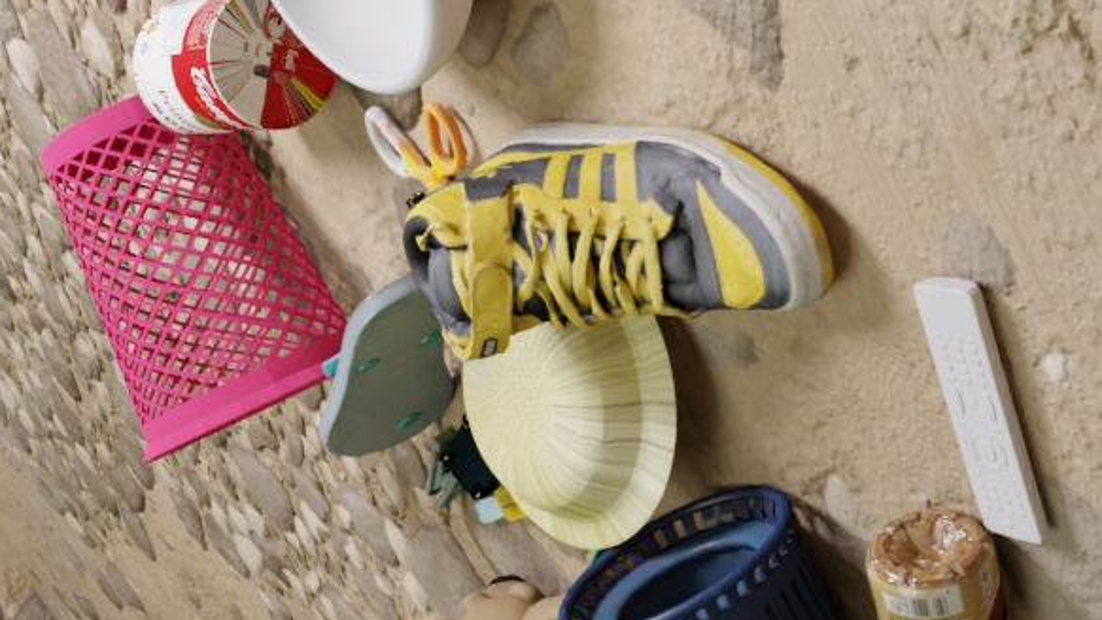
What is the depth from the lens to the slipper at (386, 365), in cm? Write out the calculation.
Edge pixels: (386, 285), (386, 450)
Actual size parallel to the image plane ≈ 10.6 cm
Size in the image = 450 - 285 = 165 px
Focal length ≈ 1730 px
Distance from the camera = focal length · actual size / size in the image = 1730 · 10.6 / 165 = 111.1 cm
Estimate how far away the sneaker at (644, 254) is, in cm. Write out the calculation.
Edge pixels: (408, 265), (808, 199)
Actual size parallel to the image plane ≈ 19.8 cm
Size in the image = √((808 - 408)² + (265 - 199)²) = 405 px
Distance from the camera = focal length · actual size / size in the image = 1730 · 19.8 / 405 = 84.6 cm
